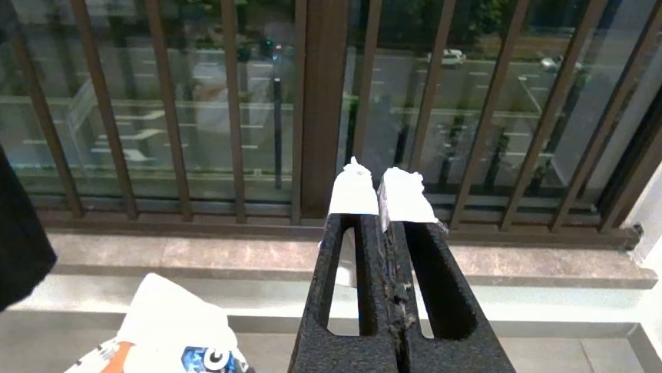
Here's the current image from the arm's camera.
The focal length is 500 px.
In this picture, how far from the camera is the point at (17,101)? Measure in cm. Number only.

97.4

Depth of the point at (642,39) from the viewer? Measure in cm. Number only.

90.0

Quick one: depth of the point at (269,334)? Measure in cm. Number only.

126.4

